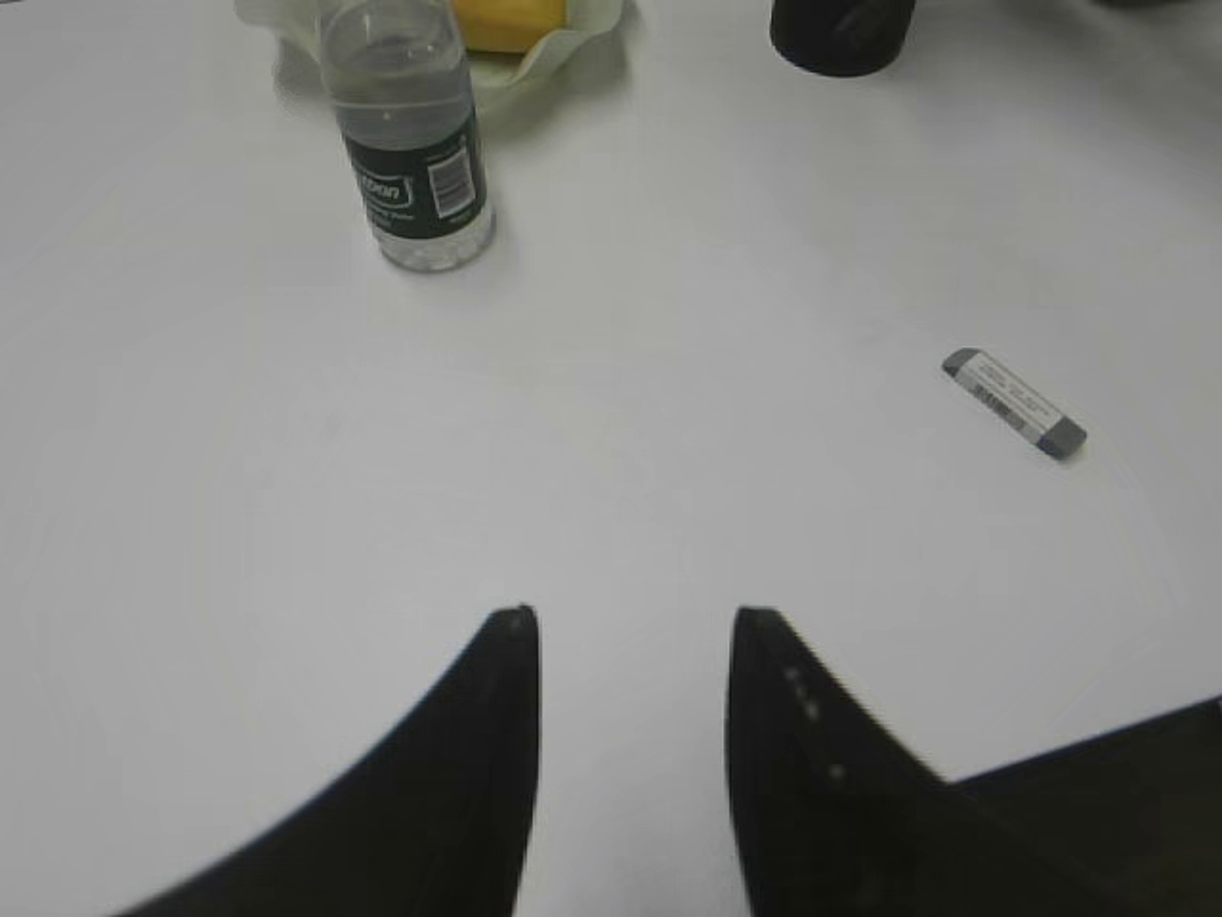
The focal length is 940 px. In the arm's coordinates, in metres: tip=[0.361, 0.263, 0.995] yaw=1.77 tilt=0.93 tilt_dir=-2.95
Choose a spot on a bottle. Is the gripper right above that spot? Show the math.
Bottle: at (396, 77)
Spot straight below the gripper: (613, 900)
Error right in the image ≈ -0.089 m
Error up in the image ≈ 0.279 m
Image right, in the arm's axes = (cos(yaw), sin(yaw)) = (cos(1.77), sin(1.77)) = (-0.198, 0.980)
Image up, in the arm's axes = (-sin(yaw), cos(yaw)) = (-0.980, -0.198)
Move = error right × image right + error up × image up = -0.089 × (-0.198, 0.980) + 0.279 × (-0.980, -0.198) = (-0.256, -0.142) m
Target = tip + move = (0.361, 0.263) + (-0.256, -0.142) = (0.105, 0.121) m
Distance to move = √((-0.256)² + (-0.142)²) = 0.293 m
Lined up (within 0.02 m)? 0.293 ≥ 0.02, so no
